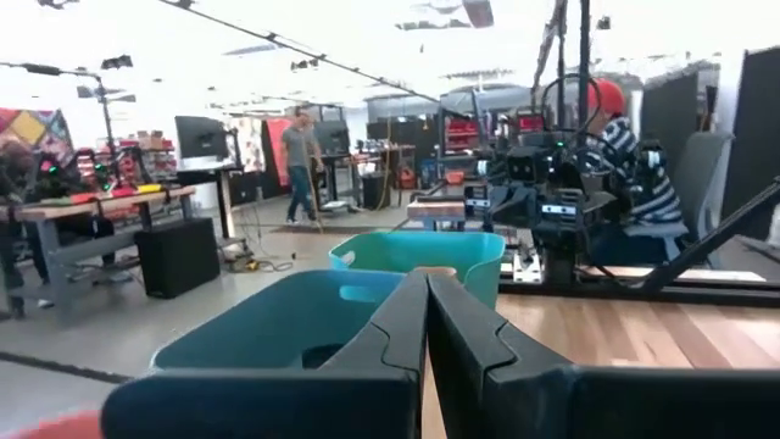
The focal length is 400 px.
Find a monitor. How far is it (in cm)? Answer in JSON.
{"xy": [201, 132], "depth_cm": 434.5}
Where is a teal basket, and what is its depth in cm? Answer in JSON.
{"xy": [396, 251], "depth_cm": 76.6}
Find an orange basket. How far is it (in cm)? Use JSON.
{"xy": [453, 176], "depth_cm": 252.0}
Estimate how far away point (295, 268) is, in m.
3.837
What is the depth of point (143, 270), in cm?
327.7
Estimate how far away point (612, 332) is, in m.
0.570
